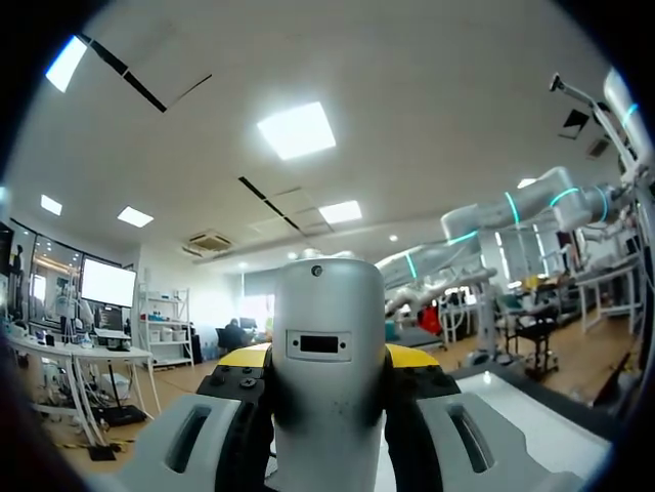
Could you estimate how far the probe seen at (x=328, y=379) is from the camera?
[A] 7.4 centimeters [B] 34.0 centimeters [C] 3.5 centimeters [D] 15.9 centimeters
A
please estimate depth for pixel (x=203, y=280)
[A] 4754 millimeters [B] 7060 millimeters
A
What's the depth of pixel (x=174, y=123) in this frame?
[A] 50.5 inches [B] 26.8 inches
A
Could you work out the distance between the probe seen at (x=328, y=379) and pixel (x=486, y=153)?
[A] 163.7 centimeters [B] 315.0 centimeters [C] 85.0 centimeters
B
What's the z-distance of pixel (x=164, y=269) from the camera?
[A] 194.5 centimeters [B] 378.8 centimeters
B
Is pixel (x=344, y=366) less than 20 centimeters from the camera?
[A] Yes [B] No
A
